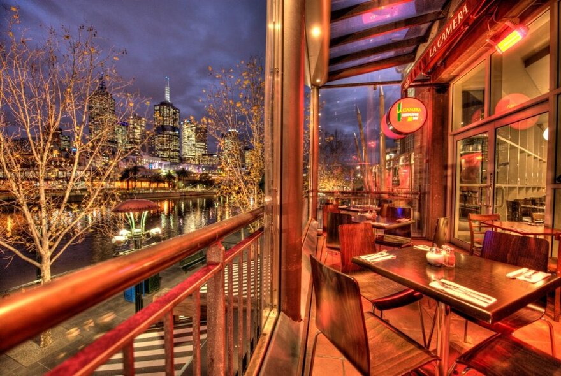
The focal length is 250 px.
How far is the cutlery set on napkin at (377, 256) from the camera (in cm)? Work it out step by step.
Edge pixels: (359, 258), (395, 255)
Physical span ≈ 30.1 cm
Span in the image = √((395 − 359)² + (258 − 255)²) = 36 px
Depth = focal length × physical span / span in the image = 250 × 30.1 / 36 = 209.0 cm
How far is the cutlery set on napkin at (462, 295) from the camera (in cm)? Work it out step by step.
Edge pixels: (431, 281), (492, 304)
Physical span ≈ 36.8 cm
Span in the image = √((492 − 431)² + (304 − 281)²) = 65 px
Depth = focal length × physical span / span in the image = 250 × 36.8 / 65 = 141.5 cm
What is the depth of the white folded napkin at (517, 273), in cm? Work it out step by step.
Edge pixels: (507, 277), (528, 268)
Physical span ≈ 15.9 cm
Span in the image = √((528 − 507)² + (277 − 268)²) = 23 px
Depth = focal length × physical span / span in the image = 250 × 15.9 / 23 = 172.8 cm
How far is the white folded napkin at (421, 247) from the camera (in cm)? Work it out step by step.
Edge pixels: (414, 245), (429, 249)
Physical span ≈ 15.3 cm
Span in the image = √((429 − 414)² + (249 − 245)²) = 16 px
Depth = focal length × physical span / span in the image = 250 × 15.3 / 16 = 239.1 cm
